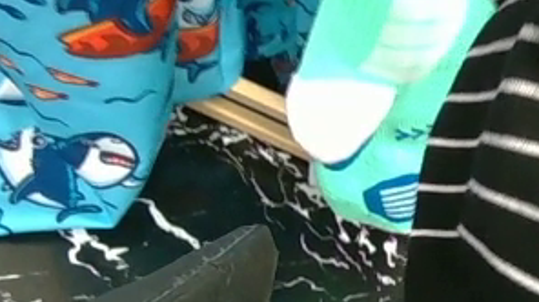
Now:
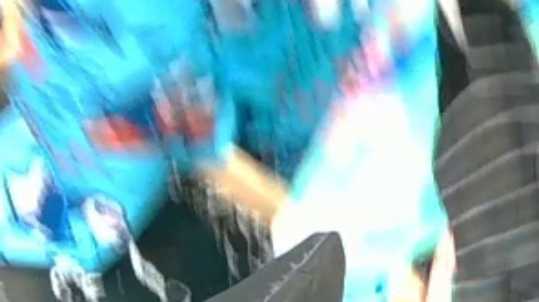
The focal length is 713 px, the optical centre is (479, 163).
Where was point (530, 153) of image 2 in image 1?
moved
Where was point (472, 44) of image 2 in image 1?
moved
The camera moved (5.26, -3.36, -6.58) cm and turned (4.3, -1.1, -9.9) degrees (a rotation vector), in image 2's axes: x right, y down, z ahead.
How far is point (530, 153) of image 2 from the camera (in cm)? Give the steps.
Match in image 1: it moved, so can't triangulate
Estimated depth: about 21.9 cm
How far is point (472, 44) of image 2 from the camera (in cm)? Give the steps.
Match in image 1: it moved, so can't triangulate
Estimated depth: about 21.9 cm
